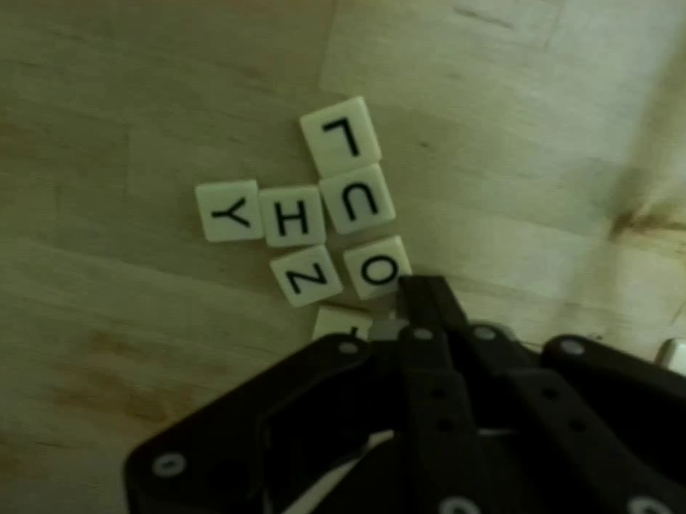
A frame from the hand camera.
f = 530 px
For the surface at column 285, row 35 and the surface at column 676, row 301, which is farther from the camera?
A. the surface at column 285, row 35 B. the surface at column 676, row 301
B

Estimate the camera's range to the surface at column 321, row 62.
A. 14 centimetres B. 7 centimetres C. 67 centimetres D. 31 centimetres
A

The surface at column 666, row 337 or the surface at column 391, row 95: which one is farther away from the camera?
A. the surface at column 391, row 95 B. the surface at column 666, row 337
B

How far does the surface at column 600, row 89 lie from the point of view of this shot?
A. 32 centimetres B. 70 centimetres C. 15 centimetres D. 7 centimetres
C

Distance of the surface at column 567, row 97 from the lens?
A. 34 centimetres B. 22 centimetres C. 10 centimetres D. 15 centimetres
D

